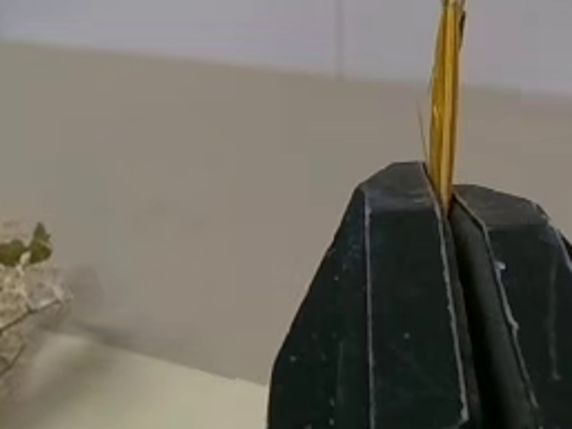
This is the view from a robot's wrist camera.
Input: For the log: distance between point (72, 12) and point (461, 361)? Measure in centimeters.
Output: about 82.1 cm
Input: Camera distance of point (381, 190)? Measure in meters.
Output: about 0.083 m
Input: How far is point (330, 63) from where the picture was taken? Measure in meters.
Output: about 0.739 m
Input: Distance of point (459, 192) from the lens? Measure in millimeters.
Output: about 85 mm
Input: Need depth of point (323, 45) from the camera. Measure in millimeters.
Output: about 726 mm
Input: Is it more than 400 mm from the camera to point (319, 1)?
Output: yep
